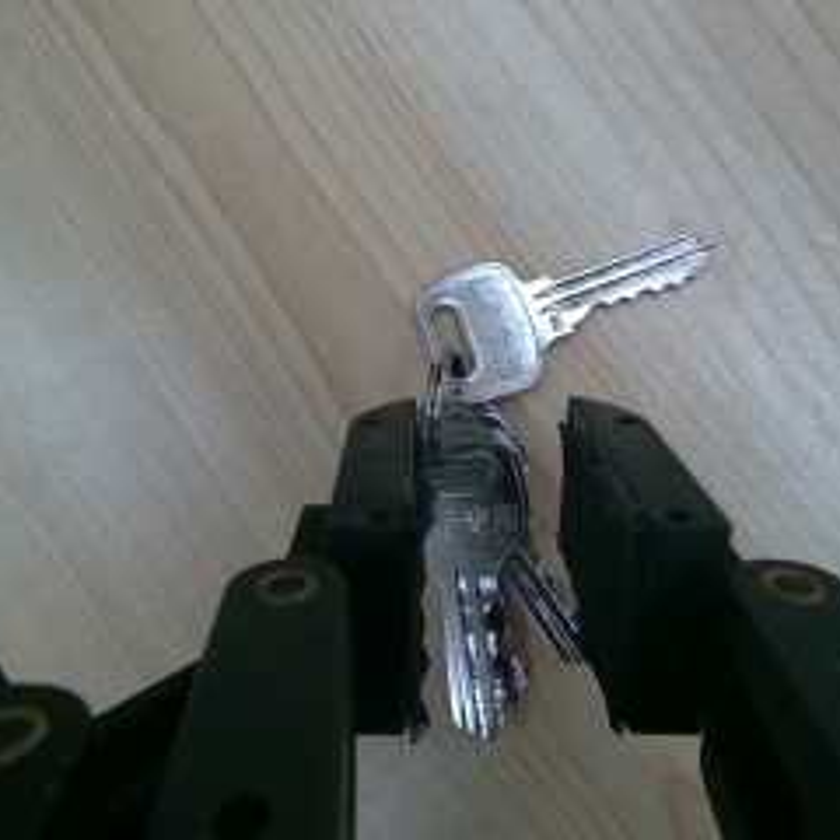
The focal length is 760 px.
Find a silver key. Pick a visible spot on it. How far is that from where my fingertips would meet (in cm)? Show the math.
Where the fingertips would meet: pixel (489, 463), depth ≈ 11.2 cm
Silver key: pixel (516, 316), depth ≈ 13.5 cm
Forward = object depth - fingertip depth = 13.5 - 11.2 = 2.3 cm
Right of the fingertips ≈ 0.7 cm
Down from the fingertips ≈ -2.5 cm
Distance = sqrt(forward^2 + right^2 + down^2) = sqrt(2.3^2 + 0.7^2 + (-2.5)^2) = 3.5 cm
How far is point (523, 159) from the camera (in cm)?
13.5
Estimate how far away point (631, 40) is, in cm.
13.2
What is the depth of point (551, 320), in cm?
13.4
